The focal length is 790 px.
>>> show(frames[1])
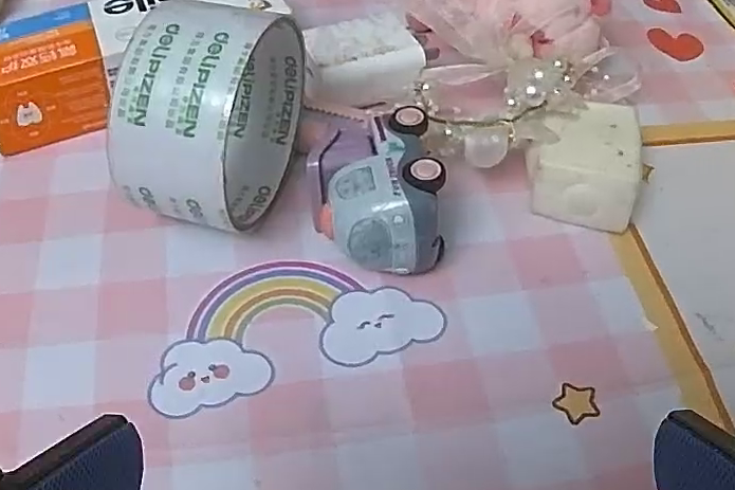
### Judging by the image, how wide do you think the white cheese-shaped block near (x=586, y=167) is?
4.7 cm.

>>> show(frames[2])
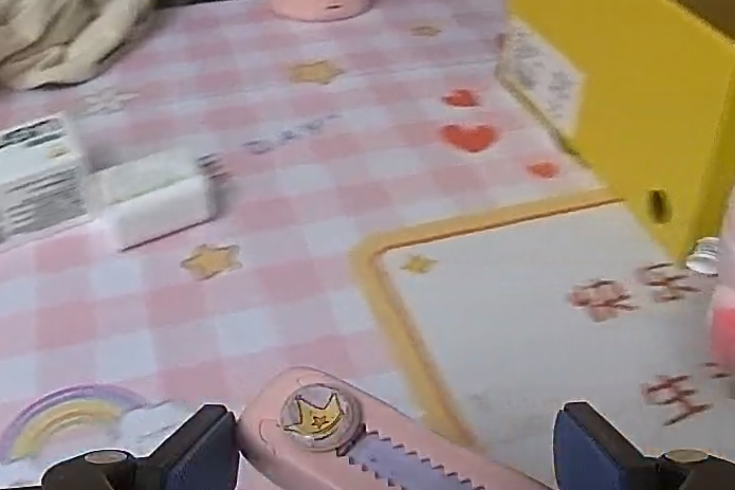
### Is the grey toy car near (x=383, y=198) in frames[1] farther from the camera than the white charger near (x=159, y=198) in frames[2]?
Nope.

